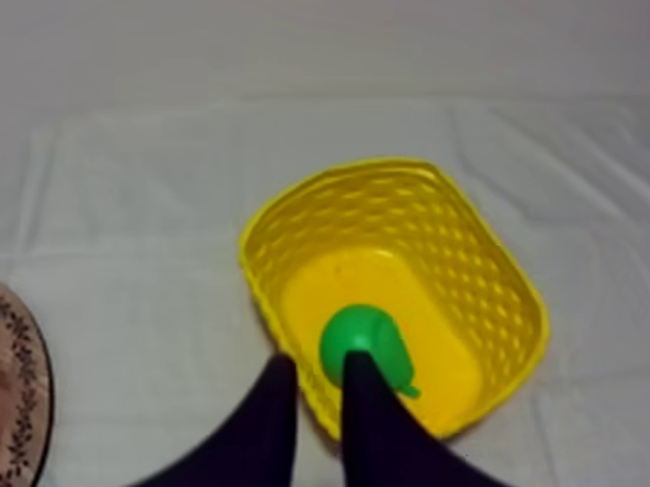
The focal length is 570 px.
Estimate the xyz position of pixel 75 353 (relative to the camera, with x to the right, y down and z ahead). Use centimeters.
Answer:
(-21.6, 9.5, 45.3)

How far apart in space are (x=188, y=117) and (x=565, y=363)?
1.531ft

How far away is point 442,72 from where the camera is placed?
2.051ft

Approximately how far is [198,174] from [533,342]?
14.36 inches

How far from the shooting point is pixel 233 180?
56.5 cm

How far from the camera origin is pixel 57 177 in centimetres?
56.6

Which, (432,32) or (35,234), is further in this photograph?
(432,32)

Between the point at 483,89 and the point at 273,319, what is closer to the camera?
the point at 273,319

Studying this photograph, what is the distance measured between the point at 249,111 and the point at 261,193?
12.2 cm

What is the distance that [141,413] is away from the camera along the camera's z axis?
0.426m

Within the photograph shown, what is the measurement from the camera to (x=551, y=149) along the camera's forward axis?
0.601 meters

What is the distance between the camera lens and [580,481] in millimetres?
393

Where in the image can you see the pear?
(363, 347)

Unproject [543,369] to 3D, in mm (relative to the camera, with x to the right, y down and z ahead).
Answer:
(186, 108, 451)

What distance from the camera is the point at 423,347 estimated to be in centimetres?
46.0

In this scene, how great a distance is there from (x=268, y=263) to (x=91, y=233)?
0.201 meters

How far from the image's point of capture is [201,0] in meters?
0.535

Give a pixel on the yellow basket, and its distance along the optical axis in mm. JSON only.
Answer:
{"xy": [448, 243], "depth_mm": 457}
